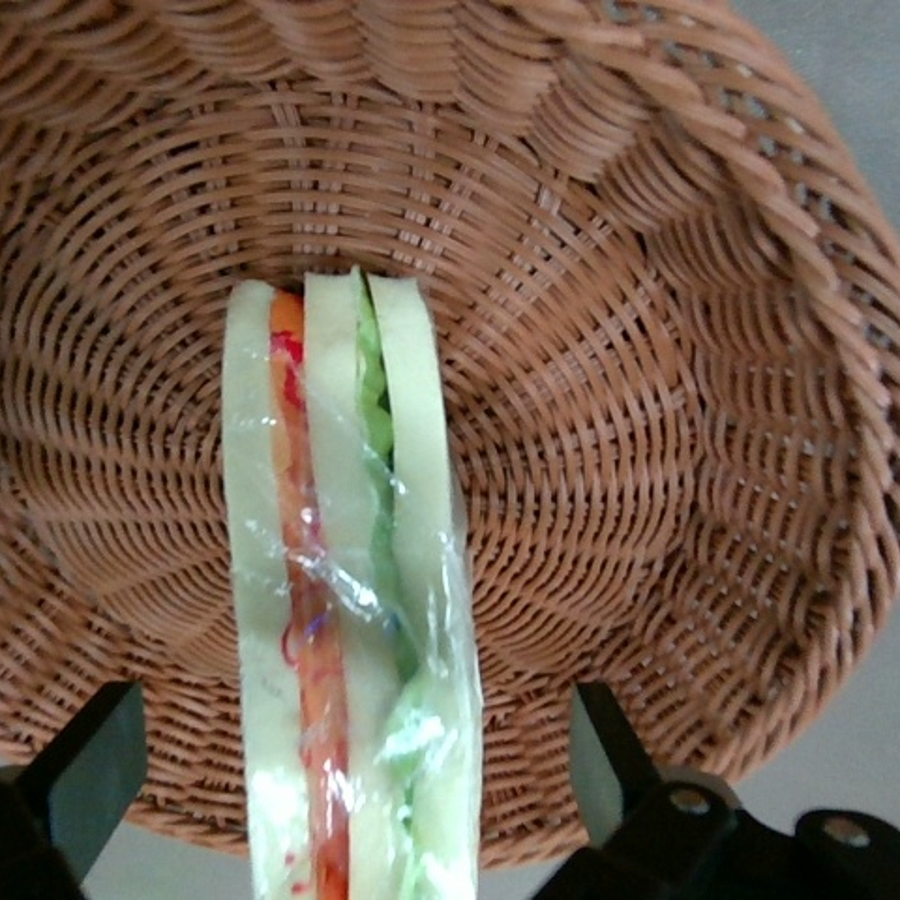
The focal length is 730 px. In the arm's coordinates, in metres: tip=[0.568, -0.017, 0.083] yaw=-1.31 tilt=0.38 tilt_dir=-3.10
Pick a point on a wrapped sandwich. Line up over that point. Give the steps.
Wrapped sandwich: at (353, 621)
Going straight down, the gripper lands at: (363, 692)
Error right in the picture ≈ -0.002 m
Error up in the picture ≈ 0.021 m
Picture right, in the arm's axes = (cos(yaw), sin(yaw)) = (cos(-1.31), sin(-1.31)) = (0.258, -0.966)
Picture up, in the arm's axes = (-sin(yaw), cos(yaw)) = (0.966, 0.258)
Move = error right × picture right + error up × picture up = -0.002 × (0.258, -0.966) + 0.021 × (0.966, 0.258) = (0.020, 0.007) m
Target = tip + move = (0.568, -0.017) + (0.020, 0.007) = (0.588, -0.010) m
Distance to move = √(0.020² + 0.007²) = 0.021 m
Lined up to begin with (within 0.02 m)? 0.021 ≥ 0.02, so no
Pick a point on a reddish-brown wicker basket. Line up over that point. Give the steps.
Reddish-brown wicker basket: at (657, 375)
Going straight down, the gripper lands at: (363, 692)
Error right in the picture ≈ 0.072 m
Error up in the picture ≈ 0.047 m
Picture right, in the arm's axes = (cos(yaw), sin(yaw)) = (cos(-1.31), sin(-1.31)) = (0.258, -0.966)
Picture up, in the arm's axes = (-sin(yaw), cos(yaw)) = (0.966, 0.258)
Move = error right × picture right + error up × picture up = 0.072 × (0.258, -0.966) + 0.047 × (0.966, 0.258) = (0.064, -0.057) m
Target = tip + move = (0.568, -0.017) + (0.064, -0.057) = (0.632, -0.074) m
Distance to move = √(0.064² + (-0.057)²) = 0.086 m
Lined up to begin with (within 0.02 m)? 0.086 ≥ 0.02, so no
